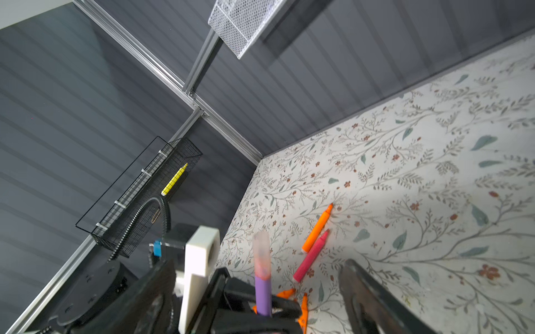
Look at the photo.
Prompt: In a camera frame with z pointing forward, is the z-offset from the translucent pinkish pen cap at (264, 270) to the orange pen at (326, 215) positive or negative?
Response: positive

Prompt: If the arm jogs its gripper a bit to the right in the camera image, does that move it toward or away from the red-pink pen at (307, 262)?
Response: toward

